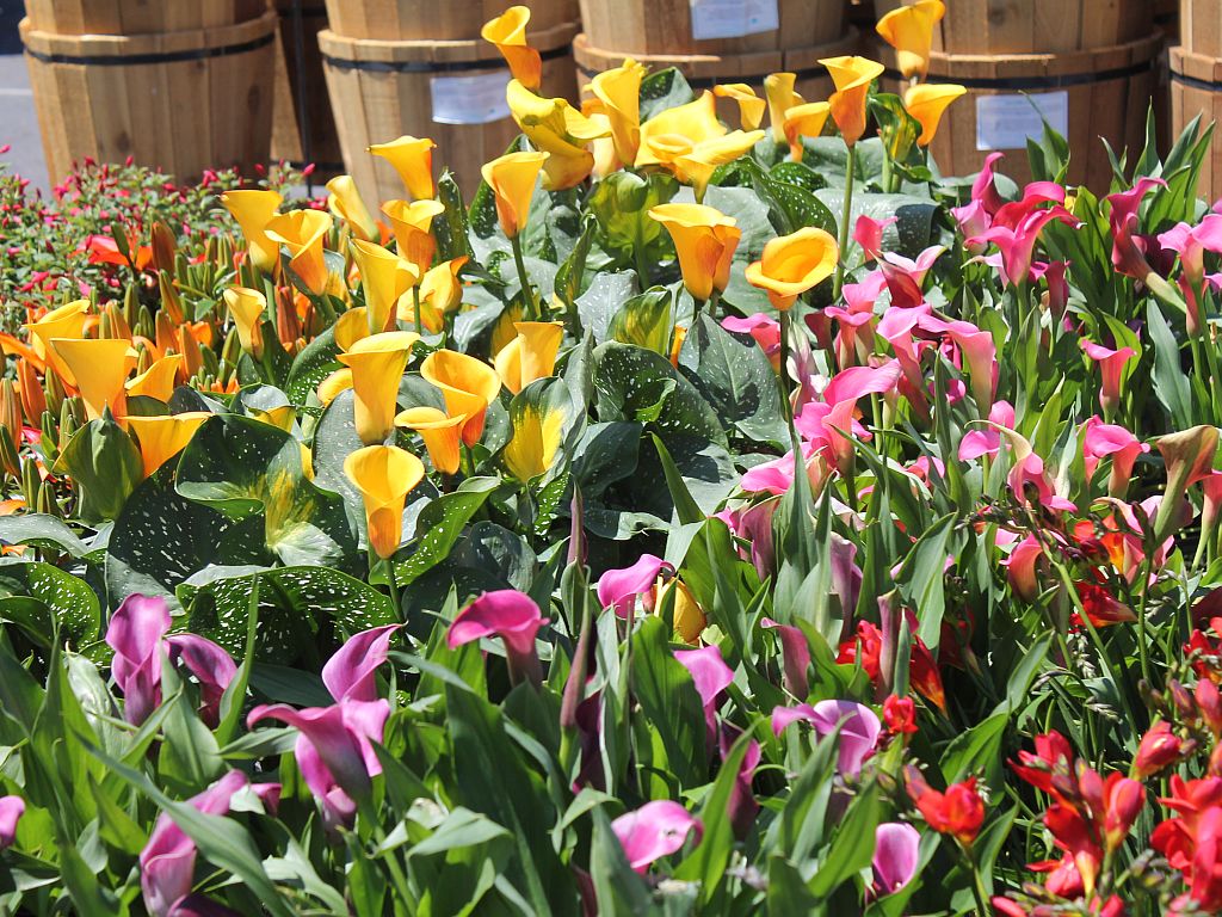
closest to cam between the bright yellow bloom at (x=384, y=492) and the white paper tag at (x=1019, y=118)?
the bright yellow bloom
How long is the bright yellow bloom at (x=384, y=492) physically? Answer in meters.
0.088 m
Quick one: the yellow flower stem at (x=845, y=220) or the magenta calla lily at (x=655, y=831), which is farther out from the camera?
the yellow flower stem
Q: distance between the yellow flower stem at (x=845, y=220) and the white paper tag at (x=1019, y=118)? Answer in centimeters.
148.6 cm
